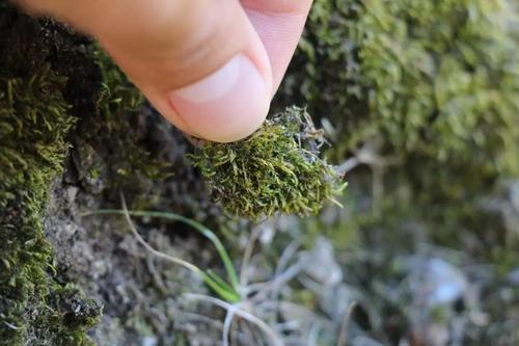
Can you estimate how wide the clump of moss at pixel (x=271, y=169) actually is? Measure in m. 0.021 m
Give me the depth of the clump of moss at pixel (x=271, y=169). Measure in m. 0.159 m
